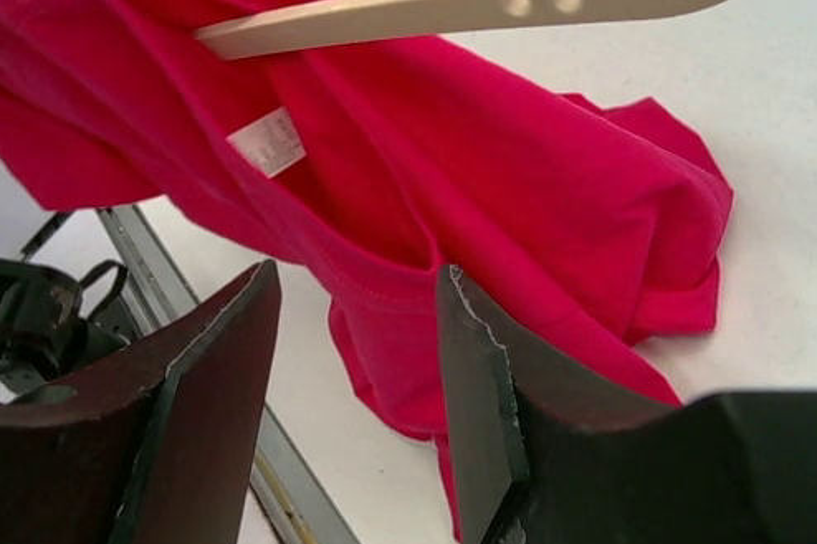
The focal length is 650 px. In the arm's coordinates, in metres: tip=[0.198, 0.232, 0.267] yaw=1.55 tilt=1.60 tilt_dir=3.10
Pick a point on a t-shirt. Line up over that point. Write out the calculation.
T-shirt: at (516, 166)
Where the gripper would land: (629, 538)
Error right in the picture ≈ 0.018 m, after correcting for the viewing angle (in raw pixels, the point is left of the landing spot)
Error up in the picture ≈ 0.112 m
Picture right, in the arm's axes = (cos(yaw), sin(yaw)) = (cos(1.55), sin(1.55)) = (0.021, 1.000)
Picture up, in the arm's axes = (-sin(yaw), cos(yaw)) = (-1.000, 0.021)
Move = error right × picture right + error up × picture up = 0.018 × (0.021, 1.000) + 0.112 × (-1.000, 0.021) = (-0.112, 0.020) m
New position = tip + move = (0.198, 0.232) + (-0.112, 0.020) = (0.086, 0.252) m
Distance to move = √((-0.112)² + 0.020²) = 0.114 m
Lined up before moving (within 0.02 m)? 0.114 ≥ 0.02, so no
